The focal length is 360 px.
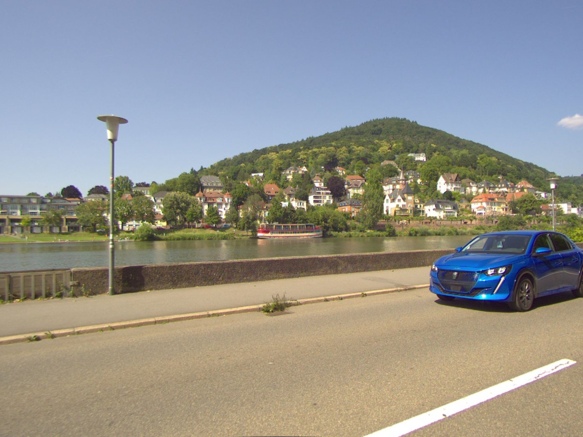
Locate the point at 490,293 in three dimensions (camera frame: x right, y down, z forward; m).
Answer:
(4.19, 1.52, 7.67)

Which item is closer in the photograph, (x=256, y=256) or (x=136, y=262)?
(x=136, y=262)

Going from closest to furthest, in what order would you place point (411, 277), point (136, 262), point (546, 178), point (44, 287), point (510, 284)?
point (510, 284) → point (44, 287) → point (136, 262) → point (411, 277) → point (546, 178)

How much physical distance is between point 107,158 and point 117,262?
7.95 feet

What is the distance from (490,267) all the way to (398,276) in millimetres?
3129

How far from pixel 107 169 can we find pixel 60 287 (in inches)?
106

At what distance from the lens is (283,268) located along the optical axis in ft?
35.3

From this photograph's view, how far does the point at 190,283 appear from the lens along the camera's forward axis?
30.2 feet

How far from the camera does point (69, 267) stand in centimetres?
785

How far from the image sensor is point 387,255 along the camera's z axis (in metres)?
13.1

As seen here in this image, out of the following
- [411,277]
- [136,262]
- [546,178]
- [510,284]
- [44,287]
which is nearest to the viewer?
[510,284]

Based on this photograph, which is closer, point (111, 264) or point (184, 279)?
point (111, 264)

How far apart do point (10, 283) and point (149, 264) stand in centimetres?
275

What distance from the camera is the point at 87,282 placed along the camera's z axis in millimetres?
7966

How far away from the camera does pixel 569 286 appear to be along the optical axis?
27.2 feet

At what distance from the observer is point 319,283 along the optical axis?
9069mm

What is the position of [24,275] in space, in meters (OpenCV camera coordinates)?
(-5.71, 1.18, 7.50)

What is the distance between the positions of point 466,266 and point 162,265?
7094 mm

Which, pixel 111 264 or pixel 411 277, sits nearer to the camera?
pixel 111 264

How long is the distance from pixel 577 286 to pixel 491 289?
214 cm

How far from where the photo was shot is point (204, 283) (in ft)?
30.2

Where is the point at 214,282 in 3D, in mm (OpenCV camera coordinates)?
(-2031, 1616, 9368)

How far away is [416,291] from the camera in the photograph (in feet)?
26.5
